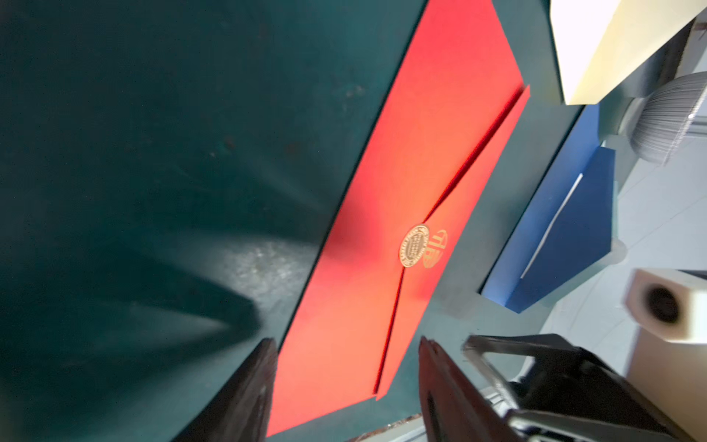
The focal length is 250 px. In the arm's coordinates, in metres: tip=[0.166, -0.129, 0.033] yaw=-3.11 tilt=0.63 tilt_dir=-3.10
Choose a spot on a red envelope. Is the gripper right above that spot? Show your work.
Red envelope: at (457, 97)
Spot straight below the gripper: (317, 309)
Gap right in the picture ≈ 0.086 m
Gap up in the picture ≈ 0.081 m
Picture right, in the arm's axes = (cos(yaw), sin(yaw)) = (cos(-3.11), sin(-3.11)) = (-1.000, -0.032)
Picture up, in the arm's axes = (-sin(yaw), cos(yaw)) = (0.032, -1.000)
Move = gap right × picture right + gap up × picture up = 0.086 × (-1.000, -0.032) + 0.081 × (0.032, -1.000) = (-0.083, -0.084) m
Goal = tip + move = (0.166, -0.129) + (-0.083, -0.084) = (0.083, -0.213) m
Distance to move = √((-0.083)² + (-0.084)²) = 0.118 m
Lined up (within 0.02 m)? 0.118 ≥ 0.02, so no
